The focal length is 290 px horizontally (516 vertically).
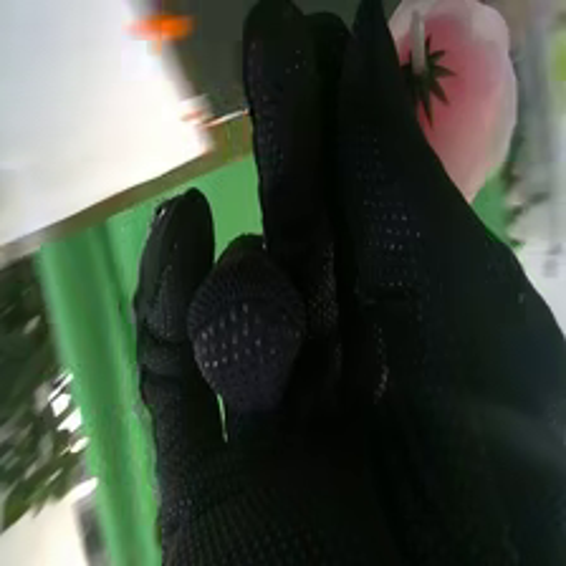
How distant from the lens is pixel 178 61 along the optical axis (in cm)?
22.6

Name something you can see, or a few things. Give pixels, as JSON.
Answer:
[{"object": "pink flower", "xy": [473, 94]}]

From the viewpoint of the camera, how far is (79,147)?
27.2 centimetres

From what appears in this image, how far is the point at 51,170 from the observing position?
28.0cm

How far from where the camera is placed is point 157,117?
27.8cm

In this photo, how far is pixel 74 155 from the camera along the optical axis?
27.8 centimetres

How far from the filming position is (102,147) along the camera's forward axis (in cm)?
28.8

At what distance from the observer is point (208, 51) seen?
22.9 cm

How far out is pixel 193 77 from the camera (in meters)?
0.245
